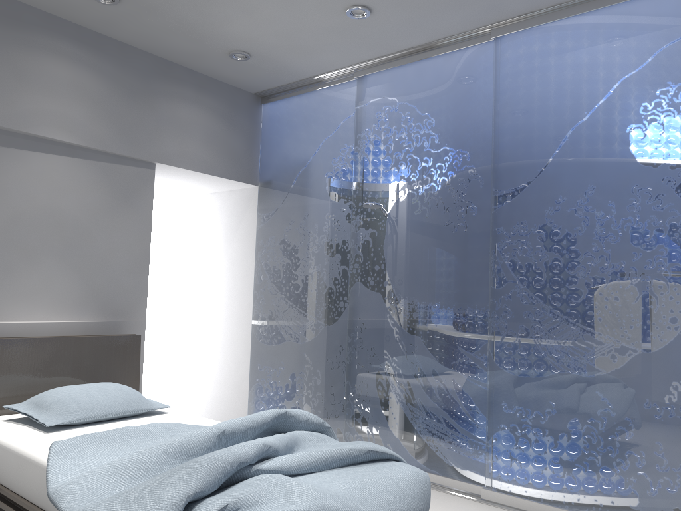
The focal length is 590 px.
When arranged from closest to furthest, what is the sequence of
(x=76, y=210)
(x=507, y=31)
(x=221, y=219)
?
(x=507, y=31), (x=76, y=210), (x=221, y=219)

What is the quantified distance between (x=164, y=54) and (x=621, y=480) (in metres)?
3.79

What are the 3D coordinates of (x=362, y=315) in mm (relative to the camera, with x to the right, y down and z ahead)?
(151, 404, 4000)

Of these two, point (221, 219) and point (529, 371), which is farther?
point (221, 219)

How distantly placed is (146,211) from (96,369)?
44.6 inches

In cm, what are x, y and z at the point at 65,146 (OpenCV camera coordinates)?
(-171, -68, 366)

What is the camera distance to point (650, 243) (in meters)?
2.86

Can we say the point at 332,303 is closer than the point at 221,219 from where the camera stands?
Yes

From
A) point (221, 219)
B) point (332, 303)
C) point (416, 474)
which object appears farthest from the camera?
point (221, 219)

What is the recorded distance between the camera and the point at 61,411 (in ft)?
9.46

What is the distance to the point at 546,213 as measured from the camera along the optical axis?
126 inches

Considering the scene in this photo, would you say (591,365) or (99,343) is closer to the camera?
(591,365)

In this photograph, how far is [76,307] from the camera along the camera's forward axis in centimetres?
370

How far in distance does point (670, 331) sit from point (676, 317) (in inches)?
2.9

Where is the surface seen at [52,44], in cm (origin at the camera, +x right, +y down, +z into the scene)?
(-174, -127, 356)

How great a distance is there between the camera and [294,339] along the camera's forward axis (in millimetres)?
4434

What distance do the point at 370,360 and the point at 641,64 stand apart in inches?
91.3

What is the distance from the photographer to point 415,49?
385cm

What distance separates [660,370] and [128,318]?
316 cm

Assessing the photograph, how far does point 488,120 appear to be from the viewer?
3501 millimetres

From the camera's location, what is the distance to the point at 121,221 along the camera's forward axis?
3.94 meters

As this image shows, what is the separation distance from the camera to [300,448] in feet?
8.09

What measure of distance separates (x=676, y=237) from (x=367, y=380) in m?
2.03
